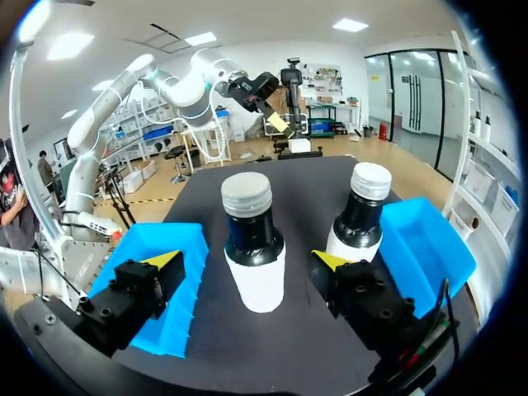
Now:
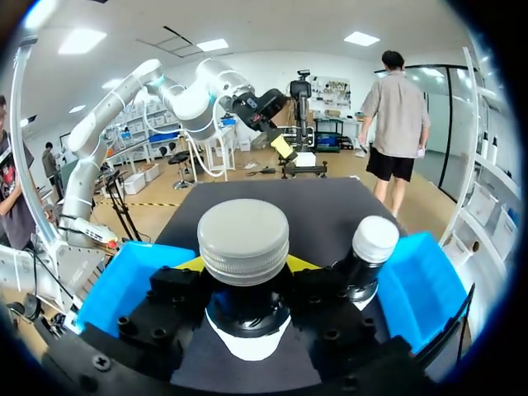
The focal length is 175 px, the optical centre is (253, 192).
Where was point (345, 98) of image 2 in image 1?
[336, 84]
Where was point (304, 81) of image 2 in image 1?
[295, 68]
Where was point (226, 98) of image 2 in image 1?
[222, 83]
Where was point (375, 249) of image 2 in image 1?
[372, 186]
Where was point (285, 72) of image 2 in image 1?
[274, 61]
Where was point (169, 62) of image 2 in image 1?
[159, 58]
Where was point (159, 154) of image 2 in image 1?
[155, 151]
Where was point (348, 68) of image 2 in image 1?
[338, 55]
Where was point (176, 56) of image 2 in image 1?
[164, 52]
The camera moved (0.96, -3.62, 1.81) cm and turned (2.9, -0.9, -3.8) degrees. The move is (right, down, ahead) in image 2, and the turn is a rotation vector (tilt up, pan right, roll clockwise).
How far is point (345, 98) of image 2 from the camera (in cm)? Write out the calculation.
In image 1: (336, 84)
Lens distortion: too large to triangulate
Depth ≈ 362.0 cm
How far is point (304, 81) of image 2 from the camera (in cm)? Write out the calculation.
In image 1: (295, 68)
Lens distortion: too large to triangulate
Depth ≈ 203.8 cm
